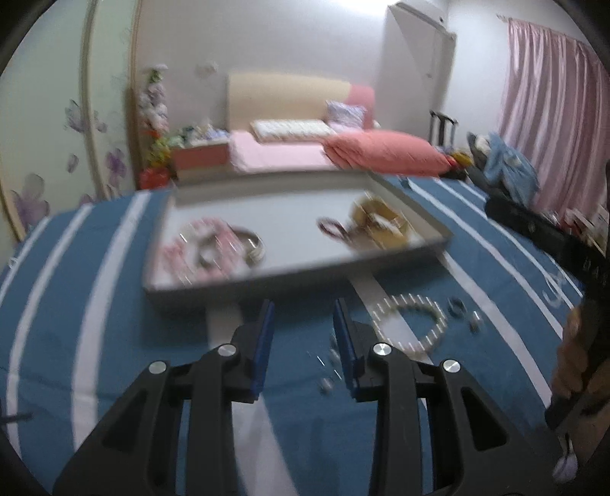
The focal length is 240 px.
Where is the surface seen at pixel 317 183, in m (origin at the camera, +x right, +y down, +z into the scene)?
(0.021, -0.105, 0.364)

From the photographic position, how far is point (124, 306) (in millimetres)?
161

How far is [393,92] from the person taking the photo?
2099mm

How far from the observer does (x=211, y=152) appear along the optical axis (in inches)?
64.64

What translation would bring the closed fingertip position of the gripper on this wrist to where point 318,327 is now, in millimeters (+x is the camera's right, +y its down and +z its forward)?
(11, 27, 47)

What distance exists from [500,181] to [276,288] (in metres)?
2.189

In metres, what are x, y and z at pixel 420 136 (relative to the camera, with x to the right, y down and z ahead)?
(1.530, -1.489, 2.576)

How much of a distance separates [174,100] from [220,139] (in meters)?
0.650

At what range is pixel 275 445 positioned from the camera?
10.4 centimetres

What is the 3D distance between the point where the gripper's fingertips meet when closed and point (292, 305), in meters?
0.064

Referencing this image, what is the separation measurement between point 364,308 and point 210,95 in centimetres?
217.2

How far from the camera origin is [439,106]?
91.83 inches

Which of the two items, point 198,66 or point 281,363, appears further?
point 198,66

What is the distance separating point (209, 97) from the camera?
162.1 centimetres

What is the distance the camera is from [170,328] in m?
0.157

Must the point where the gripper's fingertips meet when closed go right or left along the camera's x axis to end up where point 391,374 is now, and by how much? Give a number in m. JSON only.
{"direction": "right", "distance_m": 0.028}

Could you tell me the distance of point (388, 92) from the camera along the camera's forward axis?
2.089 metres

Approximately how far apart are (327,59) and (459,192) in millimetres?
2080

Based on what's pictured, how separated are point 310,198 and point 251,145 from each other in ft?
4.755

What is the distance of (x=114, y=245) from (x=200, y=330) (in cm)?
18.2

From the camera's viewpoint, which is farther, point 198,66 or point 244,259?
point 198,66

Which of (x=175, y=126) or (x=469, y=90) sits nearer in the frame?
(x=175, y=126)

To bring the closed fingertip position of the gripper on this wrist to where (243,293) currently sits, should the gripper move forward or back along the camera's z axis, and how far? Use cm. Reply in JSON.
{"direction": "forward", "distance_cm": 4.4}

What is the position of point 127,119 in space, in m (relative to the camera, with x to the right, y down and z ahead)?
(-1.468, -1.069, 1.294)

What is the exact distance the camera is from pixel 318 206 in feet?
1.065

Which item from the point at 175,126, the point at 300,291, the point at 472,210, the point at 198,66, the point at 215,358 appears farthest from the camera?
the point at 175,126

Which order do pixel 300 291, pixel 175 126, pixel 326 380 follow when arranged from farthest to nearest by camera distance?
pixel 175 126
pixel 300 291
pixel 326 380
